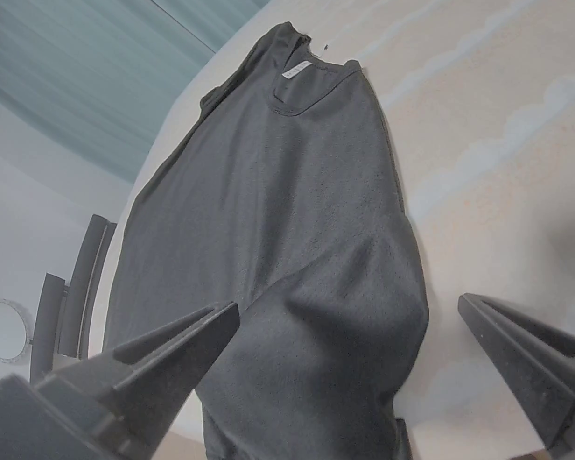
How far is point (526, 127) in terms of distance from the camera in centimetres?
6.6

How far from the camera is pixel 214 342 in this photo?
89 mm

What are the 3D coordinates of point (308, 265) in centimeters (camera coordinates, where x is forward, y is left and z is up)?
(12.2, -1.0, -1.8)

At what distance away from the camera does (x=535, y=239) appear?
0.193ft

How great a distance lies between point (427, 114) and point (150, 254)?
39.8 cm

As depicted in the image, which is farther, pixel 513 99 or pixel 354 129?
pixel 354 129

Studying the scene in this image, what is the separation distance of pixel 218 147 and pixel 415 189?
0.264 metres

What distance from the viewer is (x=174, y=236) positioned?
303 mm

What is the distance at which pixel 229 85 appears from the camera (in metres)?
0.376

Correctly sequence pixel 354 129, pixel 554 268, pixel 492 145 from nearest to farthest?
pixel 554 268
pixel 492 145
pixel 354 129

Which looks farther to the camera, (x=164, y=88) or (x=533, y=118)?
(x=164, y=88)

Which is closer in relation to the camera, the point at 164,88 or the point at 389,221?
the point at 389,221

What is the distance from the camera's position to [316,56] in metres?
0.222

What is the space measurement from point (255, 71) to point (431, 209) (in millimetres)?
346

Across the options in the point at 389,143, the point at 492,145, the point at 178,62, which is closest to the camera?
the point at 492,145

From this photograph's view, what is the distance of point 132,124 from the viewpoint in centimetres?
181.3

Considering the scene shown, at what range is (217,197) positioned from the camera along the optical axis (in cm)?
24.6

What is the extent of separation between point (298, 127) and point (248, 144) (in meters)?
0.075

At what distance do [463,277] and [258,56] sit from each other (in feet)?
1.362

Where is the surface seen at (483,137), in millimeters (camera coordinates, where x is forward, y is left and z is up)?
(81, -89, 40)

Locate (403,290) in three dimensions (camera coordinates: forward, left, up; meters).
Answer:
(0.086, -0.043, -0.025)

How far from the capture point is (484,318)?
0.189 ft

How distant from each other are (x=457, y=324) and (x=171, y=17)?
1.852 m
